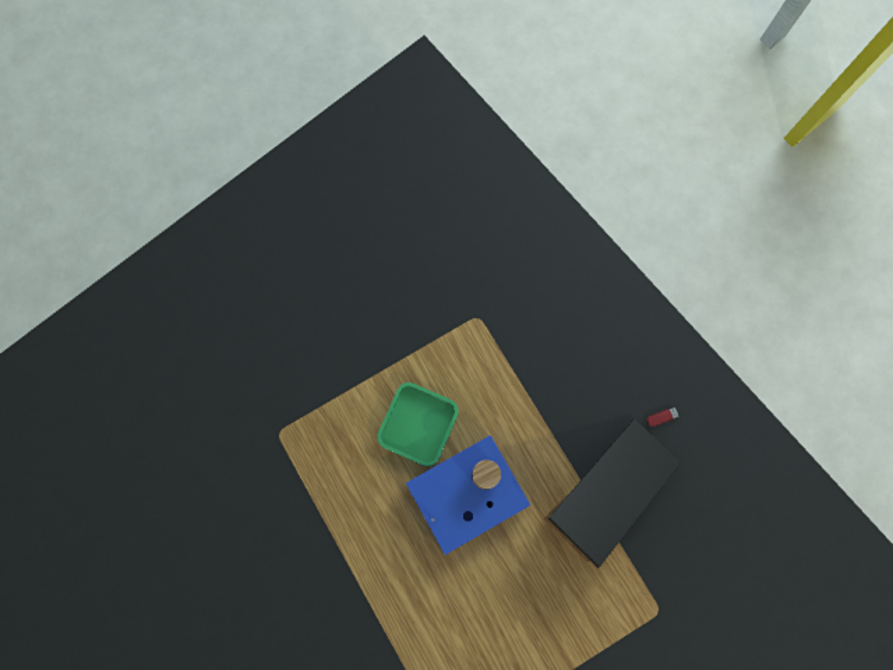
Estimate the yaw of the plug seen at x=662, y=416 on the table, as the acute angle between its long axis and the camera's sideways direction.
roughly 20°
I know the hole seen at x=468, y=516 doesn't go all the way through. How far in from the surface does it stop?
roughly 0.018 metres
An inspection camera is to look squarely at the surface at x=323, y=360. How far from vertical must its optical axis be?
roughly 0°
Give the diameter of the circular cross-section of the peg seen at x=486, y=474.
roughly 0.039 metres
